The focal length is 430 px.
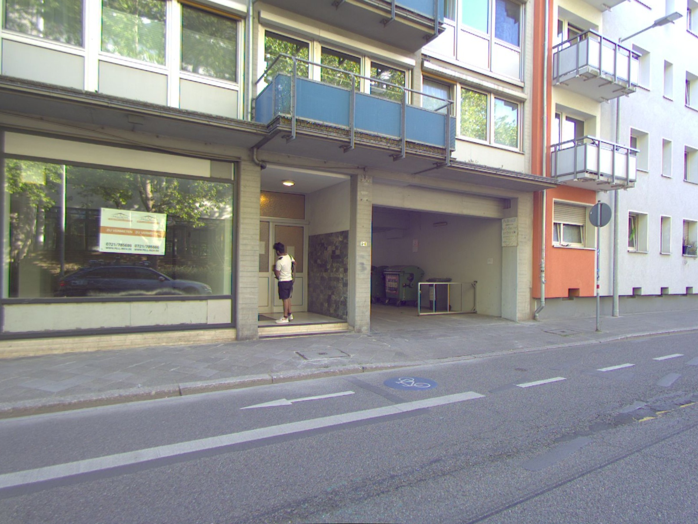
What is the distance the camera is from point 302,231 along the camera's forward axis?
453 inches

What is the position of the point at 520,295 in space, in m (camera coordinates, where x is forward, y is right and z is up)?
(12.12, 4.87, -0.91)

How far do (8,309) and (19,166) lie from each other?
2.18m

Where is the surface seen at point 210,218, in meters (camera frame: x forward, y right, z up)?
(9.59, -3.07, 0.93)

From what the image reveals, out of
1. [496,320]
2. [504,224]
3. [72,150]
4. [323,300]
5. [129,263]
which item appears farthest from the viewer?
[129,263]

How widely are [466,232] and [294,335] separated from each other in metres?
7.57

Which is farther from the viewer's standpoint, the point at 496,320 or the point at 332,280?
the point at 496,320

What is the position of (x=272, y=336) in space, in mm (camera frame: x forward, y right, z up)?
(8378, -1479, -1400)

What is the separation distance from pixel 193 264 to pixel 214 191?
3.26m

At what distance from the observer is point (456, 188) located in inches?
444

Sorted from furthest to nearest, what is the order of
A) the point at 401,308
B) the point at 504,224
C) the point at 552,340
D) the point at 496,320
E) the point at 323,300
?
the point at 401,308 > the point at 504,224 > the point at 496,320 > the point at 323,300 > the point at 552,340

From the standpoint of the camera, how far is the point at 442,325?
10.3 m

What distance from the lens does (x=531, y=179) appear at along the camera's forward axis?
36.0ft

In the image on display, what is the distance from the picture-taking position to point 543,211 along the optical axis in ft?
40.6

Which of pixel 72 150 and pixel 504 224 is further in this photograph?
pixel 504 224

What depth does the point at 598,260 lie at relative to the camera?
13766 millimetres

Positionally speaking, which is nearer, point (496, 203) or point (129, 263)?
point (496, 203)

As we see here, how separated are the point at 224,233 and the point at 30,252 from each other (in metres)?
5.86

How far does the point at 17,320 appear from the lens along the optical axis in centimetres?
661

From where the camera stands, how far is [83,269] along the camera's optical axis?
62.0 ft

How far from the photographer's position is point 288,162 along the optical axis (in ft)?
28.4

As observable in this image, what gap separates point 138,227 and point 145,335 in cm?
179

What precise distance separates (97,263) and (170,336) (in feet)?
46.1
